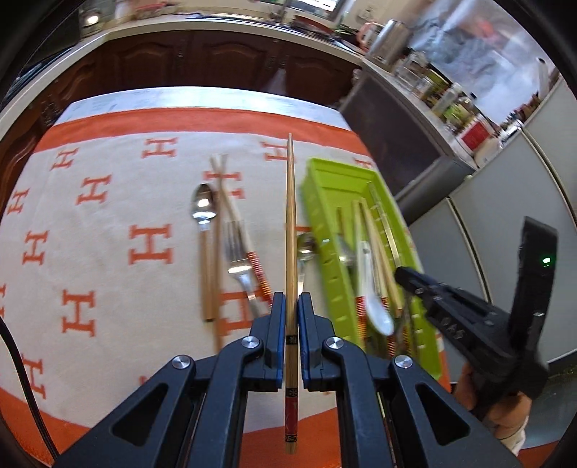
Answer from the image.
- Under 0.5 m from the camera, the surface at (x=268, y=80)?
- nope
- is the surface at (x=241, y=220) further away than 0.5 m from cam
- nope
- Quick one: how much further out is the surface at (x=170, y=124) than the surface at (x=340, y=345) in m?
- 0.197 m
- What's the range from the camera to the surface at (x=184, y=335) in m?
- 0.169 m
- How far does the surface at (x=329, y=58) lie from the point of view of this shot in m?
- 0.690 m
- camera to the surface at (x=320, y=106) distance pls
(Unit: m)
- 0.460 m
